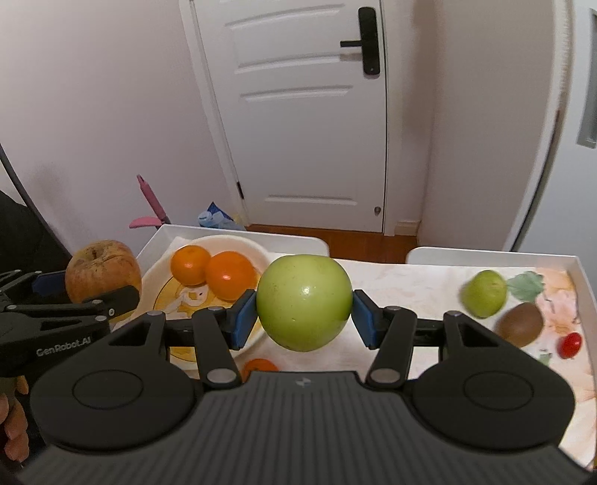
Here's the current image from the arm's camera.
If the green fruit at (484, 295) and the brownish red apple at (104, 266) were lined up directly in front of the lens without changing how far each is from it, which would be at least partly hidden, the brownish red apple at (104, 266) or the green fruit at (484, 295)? The green fruit
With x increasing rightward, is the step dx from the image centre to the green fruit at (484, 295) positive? Yes
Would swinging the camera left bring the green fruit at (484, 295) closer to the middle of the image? No
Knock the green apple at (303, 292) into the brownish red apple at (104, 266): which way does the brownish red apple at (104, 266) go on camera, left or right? Left
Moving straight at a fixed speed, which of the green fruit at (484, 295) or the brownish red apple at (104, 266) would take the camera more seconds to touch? The green fruit
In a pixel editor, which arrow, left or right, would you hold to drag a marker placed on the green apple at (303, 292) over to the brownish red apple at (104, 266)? Left
